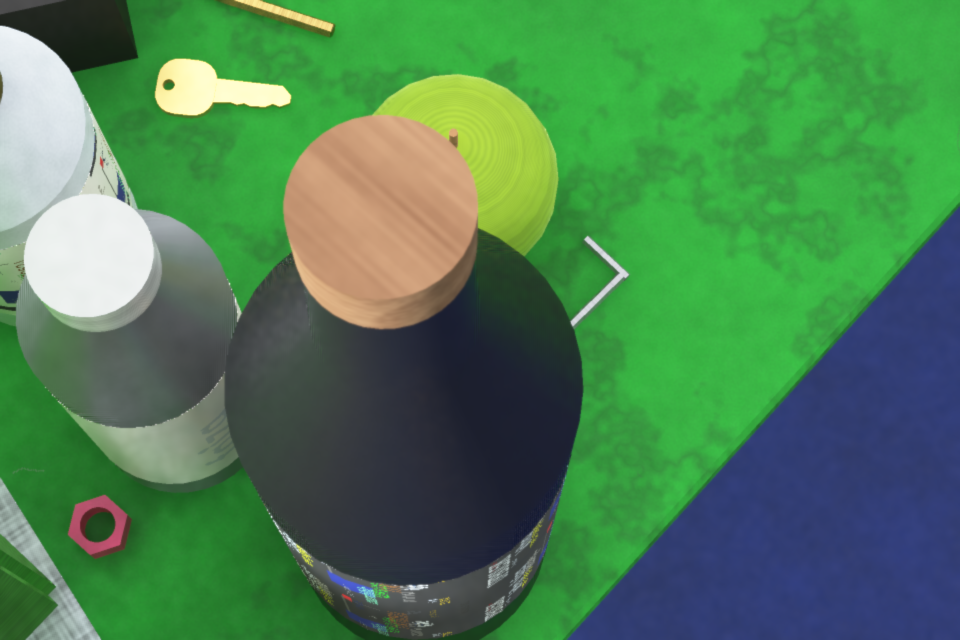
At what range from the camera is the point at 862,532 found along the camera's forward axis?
4.794 feet

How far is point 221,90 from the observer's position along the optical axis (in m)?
0.623

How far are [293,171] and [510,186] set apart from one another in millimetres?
265

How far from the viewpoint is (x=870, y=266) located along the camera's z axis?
0.611 metres

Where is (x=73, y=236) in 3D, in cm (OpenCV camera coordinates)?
(-9.5, -1.9, 45.0)

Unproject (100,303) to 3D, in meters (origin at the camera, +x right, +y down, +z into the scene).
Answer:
(-0.087, -0.004, 0.445)

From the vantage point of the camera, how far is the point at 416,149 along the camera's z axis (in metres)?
0.300

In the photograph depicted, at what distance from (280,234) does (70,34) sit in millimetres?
90

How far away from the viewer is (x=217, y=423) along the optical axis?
0.532m

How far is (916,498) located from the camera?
1468 millimetres

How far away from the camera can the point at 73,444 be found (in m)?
0.594

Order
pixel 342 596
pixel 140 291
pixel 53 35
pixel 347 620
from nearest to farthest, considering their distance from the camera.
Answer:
pixel 140 291 < pixel 342 596 < pixel 347 620 < pixel 53 35

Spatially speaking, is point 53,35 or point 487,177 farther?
point 53,35

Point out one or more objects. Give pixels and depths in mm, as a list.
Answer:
- key (210, 90): 622 mm

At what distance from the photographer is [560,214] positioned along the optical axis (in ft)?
2.017

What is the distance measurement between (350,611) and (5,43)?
0.177m

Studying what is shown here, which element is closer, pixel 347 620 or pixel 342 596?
pixel 342 596

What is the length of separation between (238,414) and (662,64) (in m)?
0.274
